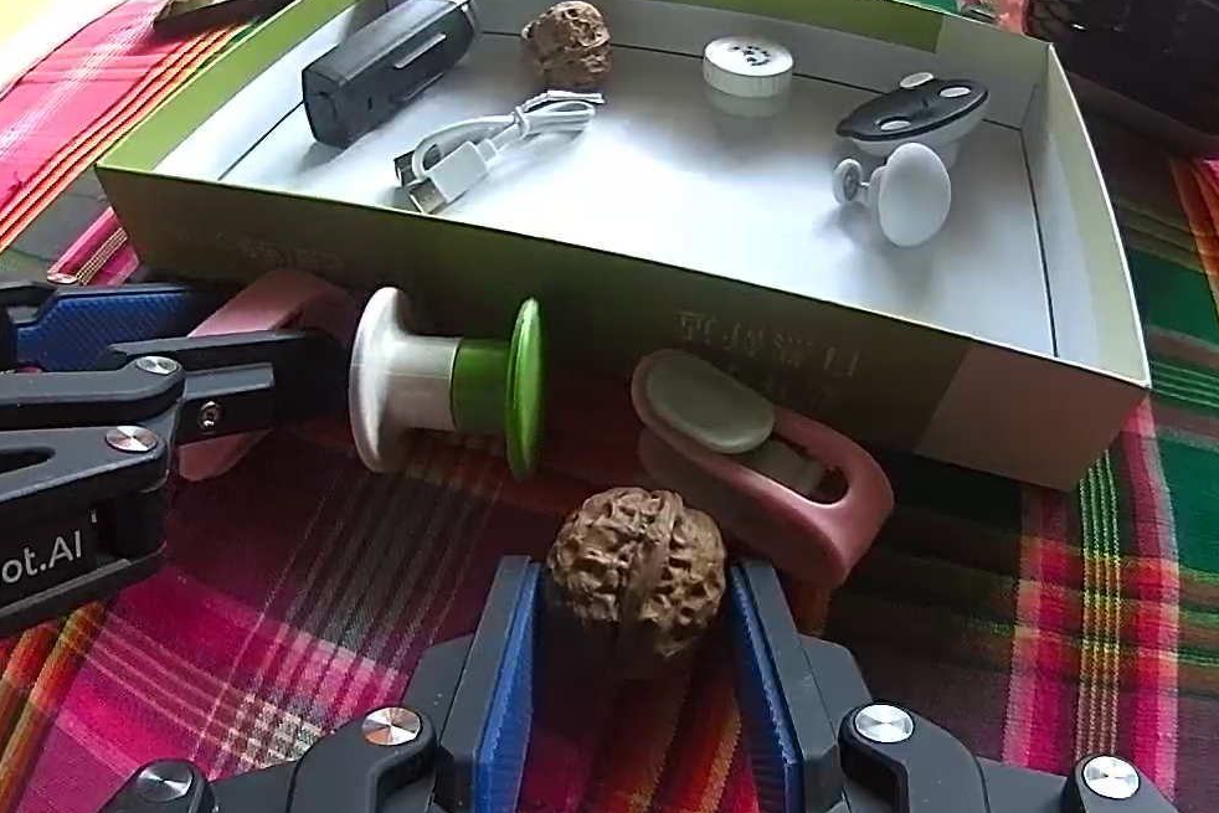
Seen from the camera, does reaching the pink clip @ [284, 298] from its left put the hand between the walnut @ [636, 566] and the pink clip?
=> No.
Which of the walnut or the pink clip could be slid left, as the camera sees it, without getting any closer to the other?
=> The pink clip.
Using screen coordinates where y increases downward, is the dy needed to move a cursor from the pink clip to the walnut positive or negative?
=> Positive.
